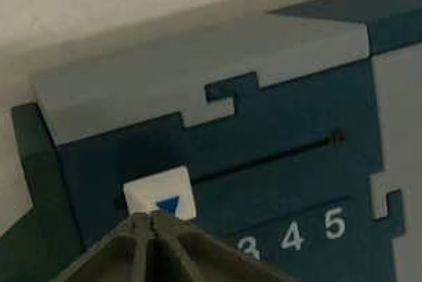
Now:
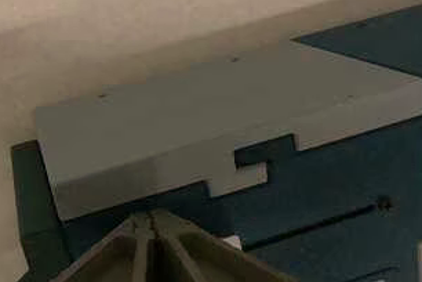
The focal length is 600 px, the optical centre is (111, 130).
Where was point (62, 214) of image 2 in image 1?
[57, 140]
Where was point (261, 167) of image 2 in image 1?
[228, 101]
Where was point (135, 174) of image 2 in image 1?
[120, 104]
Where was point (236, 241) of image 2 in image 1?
[208, 167]
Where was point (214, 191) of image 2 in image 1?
[187, 122]
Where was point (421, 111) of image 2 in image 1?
[367, 54]
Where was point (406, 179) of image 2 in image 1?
[356, 115]
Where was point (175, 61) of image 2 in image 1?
[160, 35]
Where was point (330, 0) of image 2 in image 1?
out of view
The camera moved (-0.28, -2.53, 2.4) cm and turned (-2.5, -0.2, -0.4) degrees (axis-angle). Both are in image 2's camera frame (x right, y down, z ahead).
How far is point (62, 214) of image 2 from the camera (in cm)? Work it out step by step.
In image 1: (57, 140)
Lens distortion: small
Corrected for the turn = (57, 140) rotated by (2.5, 0.2, 0.4) degrees = (59, 113)
Shift in y = 113 − 214 = -101 px
Pixels from centre = 113 − 130 = -17 px
Depth = (focal length × move down − pixels from centre × move ahead) ÷ shift = (600 × (-2.53) − (-17) × 2.4) ÷ (-101) = (-1518 − (-40.8)) ÷ (-101) = -1477.2 ÷ (-101) = 14.6 cm
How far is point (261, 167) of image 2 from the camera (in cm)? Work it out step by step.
In image 1: (228, 101)
Lens distortion: small
Corrected for the turn = (228, 101) rotated by (2.5, 0.2, 0.4) degrees = (231, 75)
Shift in y = 75 − 167 = -92 px
Pixels from centre = 75 − 130 = -55 px
Depth = (focal length × move down − pixels from centre × move ahead) ÷ shift = (600 × (-2.53) − (-55) × 2.4) ÷ (-92) = (-1518 − (-132)) ÷ (-92) = -1386 ÷ (-92) = 15.1 cm
